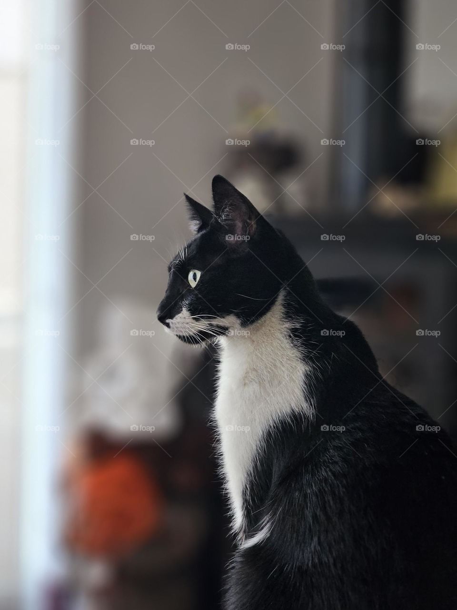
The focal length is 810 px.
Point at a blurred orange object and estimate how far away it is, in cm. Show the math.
Position in the image: (111, 506)
Opposite edges: (93, 555), (132, 453)
Apparent span = sqrt((132 - 93)^2 + (555 - 453)^2) = 109 px
Actual span ≈ 17.0 cm
Distance = focal length * actual span / apparent span = 810 * 17.0 / 109 = 126.3 cm
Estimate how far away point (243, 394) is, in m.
0.707
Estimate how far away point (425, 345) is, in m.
0.779
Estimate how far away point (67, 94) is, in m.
0.912
